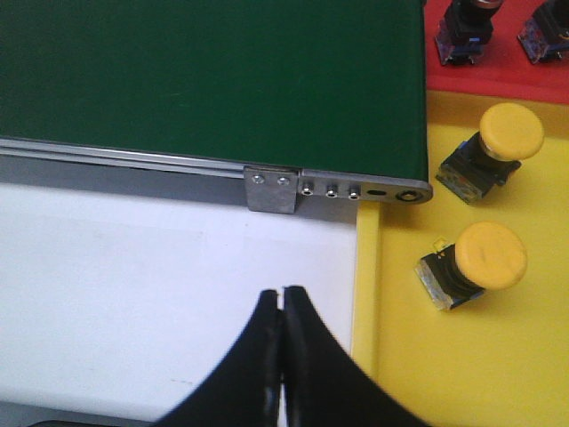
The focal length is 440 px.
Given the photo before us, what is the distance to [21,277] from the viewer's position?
0.30 m

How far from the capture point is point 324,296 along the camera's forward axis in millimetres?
303

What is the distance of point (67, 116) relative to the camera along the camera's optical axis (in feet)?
0.88

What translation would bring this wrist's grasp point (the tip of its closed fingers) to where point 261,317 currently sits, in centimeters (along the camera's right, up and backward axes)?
(-0.7, 0.7, 2.1)

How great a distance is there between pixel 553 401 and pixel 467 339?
0.206 feet

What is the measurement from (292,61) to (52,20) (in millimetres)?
161

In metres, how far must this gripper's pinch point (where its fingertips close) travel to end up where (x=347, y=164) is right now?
0.16

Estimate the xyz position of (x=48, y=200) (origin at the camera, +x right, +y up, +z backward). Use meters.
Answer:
(-0.170, 0.002, -0.322)

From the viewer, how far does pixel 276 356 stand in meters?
0.08

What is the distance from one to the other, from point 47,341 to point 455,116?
1.098ft

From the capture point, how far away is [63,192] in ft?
1.06

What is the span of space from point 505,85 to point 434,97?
5.3 cm

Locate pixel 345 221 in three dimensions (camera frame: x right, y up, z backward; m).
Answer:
(0.047, -0.013, -0.325)

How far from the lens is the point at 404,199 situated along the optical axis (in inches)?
10.78

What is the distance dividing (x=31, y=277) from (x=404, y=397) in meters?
0.26

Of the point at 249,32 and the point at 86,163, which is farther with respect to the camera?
the point at 249,32

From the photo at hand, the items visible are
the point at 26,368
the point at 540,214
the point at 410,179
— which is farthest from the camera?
the point at 540,214

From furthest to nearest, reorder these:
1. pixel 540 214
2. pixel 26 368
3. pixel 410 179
1. pixel 540 214
2. pixel 26 368
3. pixel 410 179

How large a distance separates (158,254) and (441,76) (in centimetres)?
27.0

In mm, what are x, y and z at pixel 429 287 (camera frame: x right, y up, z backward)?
(99, -56, -293)

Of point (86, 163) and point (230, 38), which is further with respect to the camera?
point (230, 38)

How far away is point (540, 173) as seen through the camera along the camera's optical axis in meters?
0.34

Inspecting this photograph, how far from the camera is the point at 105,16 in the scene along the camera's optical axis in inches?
11.59

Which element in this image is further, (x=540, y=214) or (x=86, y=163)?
(x=540, y=214)

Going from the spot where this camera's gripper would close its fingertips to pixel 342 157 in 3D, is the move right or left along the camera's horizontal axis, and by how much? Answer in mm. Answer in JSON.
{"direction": "right", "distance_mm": 34}

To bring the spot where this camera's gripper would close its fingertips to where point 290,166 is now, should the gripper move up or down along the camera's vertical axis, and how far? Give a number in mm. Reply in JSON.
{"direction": "up", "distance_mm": 54}

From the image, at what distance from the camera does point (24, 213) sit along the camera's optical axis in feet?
1.04
